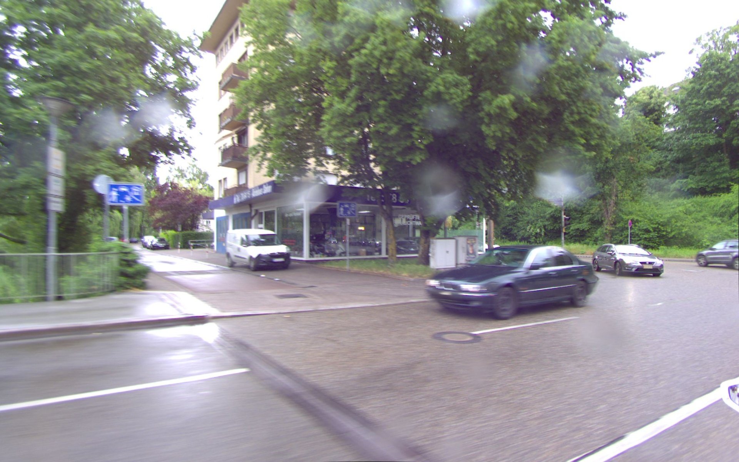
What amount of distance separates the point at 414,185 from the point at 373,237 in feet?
56.4

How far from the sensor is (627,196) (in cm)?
3811

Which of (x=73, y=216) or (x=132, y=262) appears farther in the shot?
(x=73, y=216)

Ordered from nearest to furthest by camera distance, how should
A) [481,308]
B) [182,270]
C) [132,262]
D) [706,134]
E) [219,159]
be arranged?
1. [481,308]
2. [132,262]
3. [182,270]
4. [219,159]
5. [706,134]

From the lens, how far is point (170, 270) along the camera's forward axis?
15.3 meters

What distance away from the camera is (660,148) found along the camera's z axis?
158 ft

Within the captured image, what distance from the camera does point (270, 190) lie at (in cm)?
1960

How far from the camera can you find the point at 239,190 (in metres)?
24.0

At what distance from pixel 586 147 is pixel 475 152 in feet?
11.8

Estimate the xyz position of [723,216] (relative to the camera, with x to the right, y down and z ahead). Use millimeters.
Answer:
(33143, -1573, 35741)

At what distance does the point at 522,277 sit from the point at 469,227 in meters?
51.0

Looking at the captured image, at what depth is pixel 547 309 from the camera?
27.3 ft

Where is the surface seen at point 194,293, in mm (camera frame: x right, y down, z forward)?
(-4274, 1379, 9135)

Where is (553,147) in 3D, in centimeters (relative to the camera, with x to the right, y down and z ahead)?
(552, -254, 1154)

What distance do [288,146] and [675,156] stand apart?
54282 mm

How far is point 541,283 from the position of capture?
8.12 meters

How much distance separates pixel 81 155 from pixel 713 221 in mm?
48254

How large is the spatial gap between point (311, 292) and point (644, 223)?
124 feet

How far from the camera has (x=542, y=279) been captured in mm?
8072

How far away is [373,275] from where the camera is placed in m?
13.7

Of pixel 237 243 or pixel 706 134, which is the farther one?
pixel 706 134

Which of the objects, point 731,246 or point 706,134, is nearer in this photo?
point 731,246

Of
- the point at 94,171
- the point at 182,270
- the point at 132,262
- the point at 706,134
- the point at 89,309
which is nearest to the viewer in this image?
the point at 89,309
